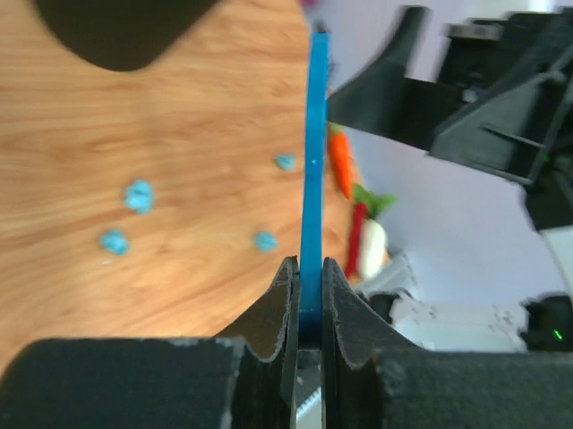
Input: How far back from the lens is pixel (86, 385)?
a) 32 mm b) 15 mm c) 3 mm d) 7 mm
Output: a
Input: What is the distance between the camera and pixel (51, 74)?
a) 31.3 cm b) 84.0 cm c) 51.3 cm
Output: c
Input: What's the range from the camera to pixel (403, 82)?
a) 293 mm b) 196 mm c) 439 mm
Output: a
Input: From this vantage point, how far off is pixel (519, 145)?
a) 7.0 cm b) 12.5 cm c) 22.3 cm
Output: c
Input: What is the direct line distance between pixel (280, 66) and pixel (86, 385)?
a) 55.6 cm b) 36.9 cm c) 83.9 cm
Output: c
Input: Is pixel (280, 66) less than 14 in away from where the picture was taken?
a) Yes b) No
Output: b
